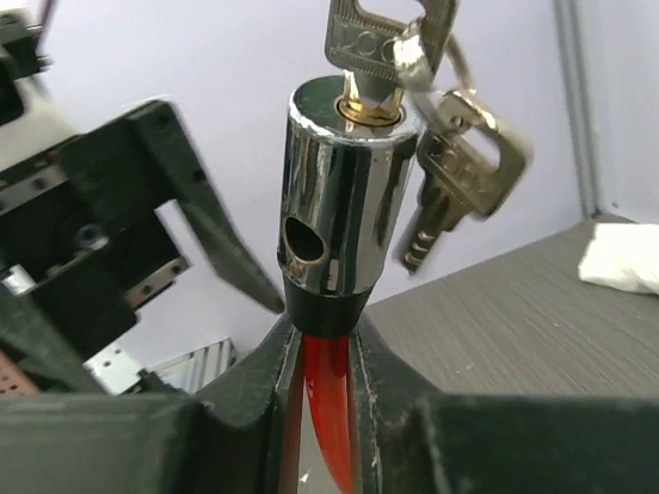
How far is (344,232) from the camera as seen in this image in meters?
0.09

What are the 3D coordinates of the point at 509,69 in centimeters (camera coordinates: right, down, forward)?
(29.6, -29.2, 77.6)

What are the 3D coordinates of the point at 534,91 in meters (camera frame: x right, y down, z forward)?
(0.346, -0.263, 0.794)

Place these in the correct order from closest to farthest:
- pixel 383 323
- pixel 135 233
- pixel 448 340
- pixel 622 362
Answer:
pixel 135 233 < pixel 622 362 < pixel 448 340 < pixel 383 323

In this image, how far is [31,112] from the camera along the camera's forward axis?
0.21 m

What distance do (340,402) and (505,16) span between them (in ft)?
2.61

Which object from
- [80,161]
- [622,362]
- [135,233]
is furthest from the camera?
[622,362]

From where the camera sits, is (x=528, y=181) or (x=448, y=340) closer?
(x=448, y=340)

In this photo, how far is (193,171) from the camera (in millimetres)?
241

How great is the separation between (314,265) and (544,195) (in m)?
0.87

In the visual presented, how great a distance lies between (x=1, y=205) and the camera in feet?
0.69

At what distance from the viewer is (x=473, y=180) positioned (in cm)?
8.9

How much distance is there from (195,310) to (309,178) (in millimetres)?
812

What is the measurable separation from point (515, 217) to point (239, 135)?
1.694 feet

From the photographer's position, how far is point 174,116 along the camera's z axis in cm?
23.8

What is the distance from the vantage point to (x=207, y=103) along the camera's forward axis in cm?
73.3

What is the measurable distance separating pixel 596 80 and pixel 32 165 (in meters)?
0.82

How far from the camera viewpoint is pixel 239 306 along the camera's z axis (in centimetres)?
86.1

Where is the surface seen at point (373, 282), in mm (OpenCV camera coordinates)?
(10, 8, 108)

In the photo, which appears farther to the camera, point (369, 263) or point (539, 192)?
point (539, 192)

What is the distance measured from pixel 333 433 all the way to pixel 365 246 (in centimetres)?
5.8

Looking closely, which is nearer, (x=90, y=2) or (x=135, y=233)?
(x=135, y=233)

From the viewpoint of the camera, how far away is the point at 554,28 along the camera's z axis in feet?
2.50
